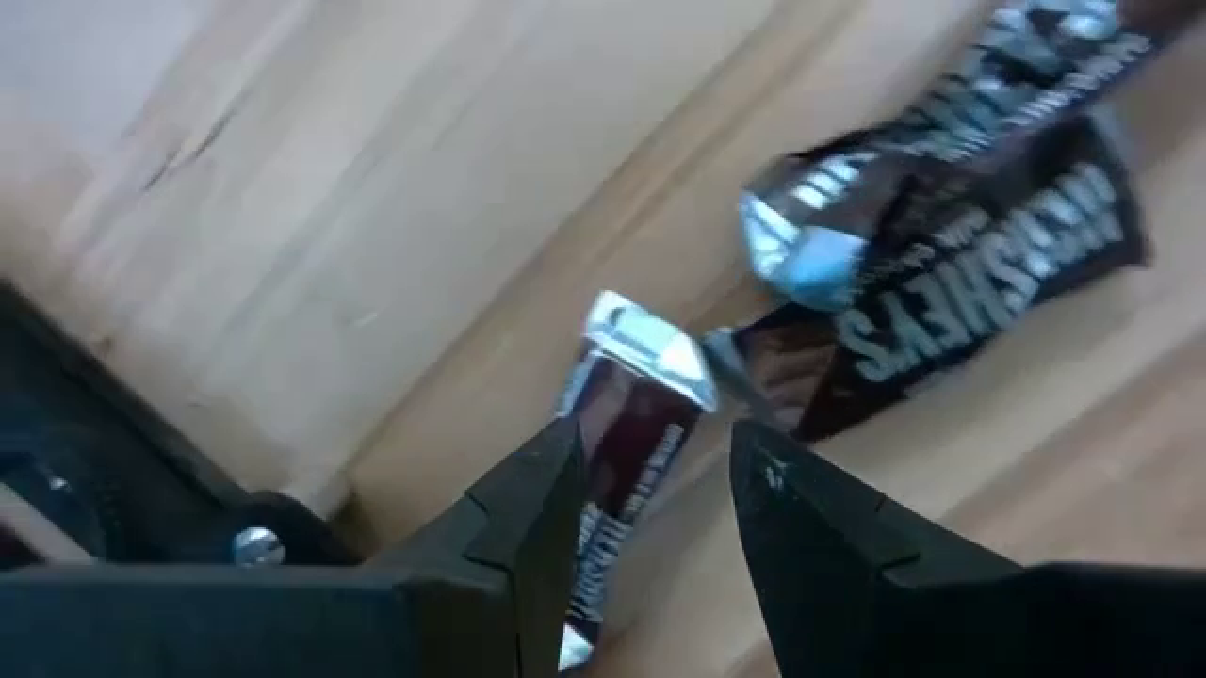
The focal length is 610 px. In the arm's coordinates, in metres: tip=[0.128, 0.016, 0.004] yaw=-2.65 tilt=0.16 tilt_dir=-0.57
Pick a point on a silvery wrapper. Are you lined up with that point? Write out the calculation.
Silvery wrapper: pixel (637, 396)
Spot straight below the gripper: (663, 444)
Gap right in the image ≈ -0.004 m
Gap up in the image ≈ 0.009 m
Image right, in the arm's axes = (cos(yaw), sin(yaw)) = (cos(-2.65), sin(-2.65)) = (-0.882, -0.472)
Image up, in the arm's axes = (-sin(yaw), cos(yaw)) = (0.472, -0.882)
Move = gap right × image right + gap up × image up = -0.004 × (-0.882, -0.472) + 0.009 × (0.472, -0.882) = (0.008, -0.006) m
New position = tip + move = (0.128, 0.016) + (0.008, -0.006) = (0.136, 0.010) m
Distance to move = √(0.008² + (-0.006)²) = 0.010 m
Lined up (within 0.02 m)? 0.010 < 0.02, so yes
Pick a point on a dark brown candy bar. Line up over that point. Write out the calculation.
Dark brown candy bar: pixel (1037, 232)
Spot straight below the gripper: (663, 444)
Gap right in the image ≈ 0.061 m
Gap up in the image ≈ 0.039 m
Image right, in the arm's axes = (cos(yaw), sin(yaw)) = (cos(-2.65), sin(-2.65)) = (-0.882, -0.472)
Image up, in the arm's axes = (-sin(yaw), cos(yaw)) = (0.472, -0.882)
Move = gap right × image right + gap up × image up = 0.061 × (-0.882, -0.472) + 0.039 × (0.472, -0.882) = (-0.035, -0.063) m
New position = tip + move = (0.128, 0.016) + (-0.035, -0.063) = (0.093, -0.047) m
Distance to move = √((-0.035)² + (-0.063)²) = 0.072 m
Lined up before moving (within 0.02 m)? 0.072 ≥ 0.02, so no
